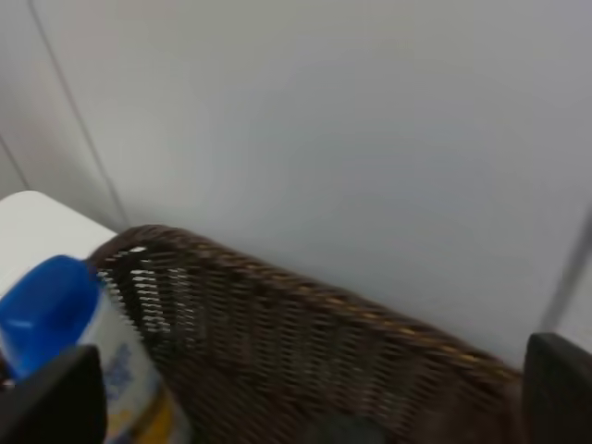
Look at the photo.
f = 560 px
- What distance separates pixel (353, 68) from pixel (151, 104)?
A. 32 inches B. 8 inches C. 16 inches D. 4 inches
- B
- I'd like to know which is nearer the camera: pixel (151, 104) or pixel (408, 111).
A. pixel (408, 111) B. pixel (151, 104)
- A
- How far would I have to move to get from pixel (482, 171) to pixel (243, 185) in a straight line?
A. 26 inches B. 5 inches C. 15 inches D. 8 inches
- D
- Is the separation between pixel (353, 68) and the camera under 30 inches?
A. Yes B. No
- A
